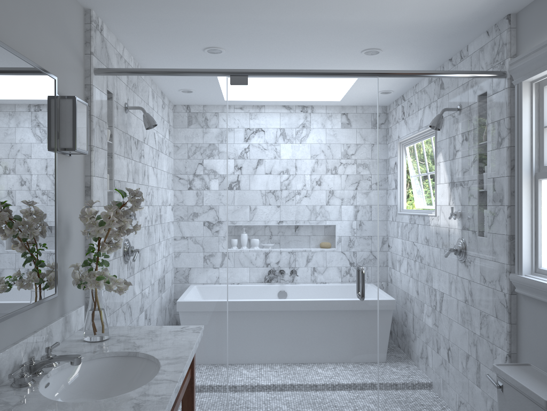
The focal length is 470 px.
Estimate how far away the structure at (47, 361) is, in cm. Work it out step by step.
Opposite edges: (11, 386), (81, 356)
Physical size ~ 28.7 cm
Apparent size = sqrt((81 - 11)**2 + (386 - 356)**2) = 76 px
Distance = focal length * physical size / apparent size = 470 * 28.7 / 76 = 177.5 cm
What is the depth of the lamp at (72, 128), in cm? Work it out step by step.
Opposite edges: (72, 96), (72, 153)
Physical size ~ 27.1 cm
Apparent size = 153 - 96 = 57 px
Distance = focal length * physical size / apparent size = 470 * 27.1 / 57 = 223.5 cm
